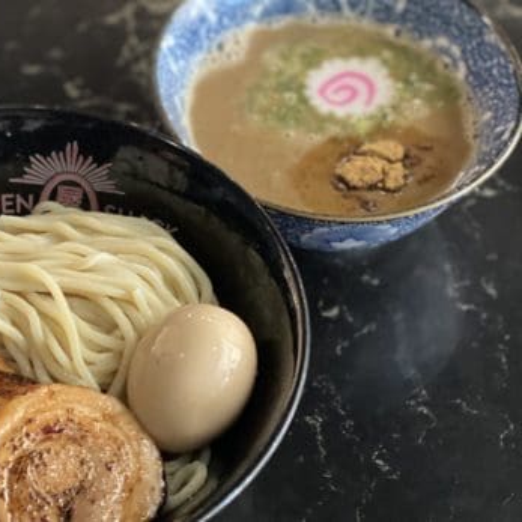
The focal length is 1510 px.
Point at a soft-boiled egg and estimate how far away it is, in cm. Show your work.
Position in the image: (191, 376)
Edges: (158, 446), (224, 310)
Apparent size = sqrt((224 - 158)**2 + (446 - 310)**2) = 151 px
Actual size ~ 5.4 cm
Distance from the camera = focal length * actual size / apparent size = 1510 * 5.4 / 151 = 54.0 cm
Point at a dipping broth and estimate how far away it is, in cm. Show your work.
Position in the image: (333, 118)
Edges: (191, 97), (471, 139)
Apparent size = sqrt((471 - 191)**2 + (139 - 97)**2) = 283 px
Actual size ~ 13.0 cm
Distance from the camera = focal length * actual size / apparent size = 1510 * 13.0 / 283 = 69.4 cm
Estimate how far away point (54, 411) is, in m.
0.532
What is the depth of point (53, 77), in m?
0.756
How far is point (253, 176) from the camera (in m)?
0.664
